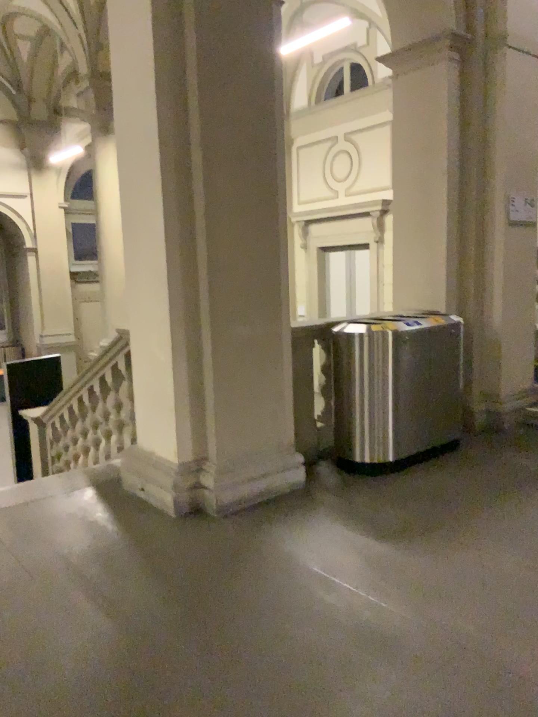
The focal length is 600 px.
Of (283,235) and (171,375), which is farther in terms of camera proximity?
(283,235)

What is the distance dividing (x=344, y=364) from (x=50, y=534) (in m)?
2.09

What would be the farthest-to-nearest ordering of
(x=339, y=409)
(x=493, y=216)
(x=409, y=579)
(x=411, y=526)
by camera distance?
1. (x=493, y=216)
2. (x=339, y=409)
3. (x=411, y=526)
4. (x=409, y=579)

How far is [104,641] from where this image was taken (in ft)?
7.52

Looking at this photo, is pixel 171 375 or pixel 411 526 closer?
pixel 411 526

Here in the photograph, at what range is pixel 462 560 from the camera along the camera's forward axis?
2848mm

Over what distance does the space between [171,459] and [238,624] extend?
1.39 m

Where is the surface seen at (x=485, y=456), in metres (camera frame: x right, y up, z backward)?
(1.60, -0.78, -4.41)

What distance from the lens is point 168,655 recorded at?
219cm

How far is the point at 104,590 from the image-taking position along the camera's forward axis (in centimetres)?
266

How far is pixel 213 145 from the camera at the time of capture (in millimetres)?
3338

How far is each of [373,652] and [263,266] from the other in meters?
2.23

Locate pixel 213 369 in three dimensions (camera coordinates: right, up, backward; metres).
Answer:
(-0.32, -0.11, -3.49)

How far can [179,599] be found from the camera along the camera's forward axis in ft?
8.44

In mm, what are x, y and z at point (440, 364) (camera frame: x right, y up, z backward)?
(1239, -97, -4305)

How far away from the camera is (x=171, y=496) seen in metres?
3.49

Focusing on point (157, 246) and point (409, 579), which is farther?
point (157, 246)

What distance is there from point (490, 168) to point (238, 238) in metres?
2.55

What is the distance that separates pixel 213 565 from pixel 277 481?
36.5 inches

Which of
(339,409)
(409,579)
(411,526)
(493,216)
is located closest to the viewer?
(409,579)

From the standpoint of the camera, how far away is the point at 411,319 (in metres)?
4.13

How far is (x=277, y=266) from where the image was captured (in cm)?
376

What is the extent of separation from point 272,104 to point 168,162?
0.81m
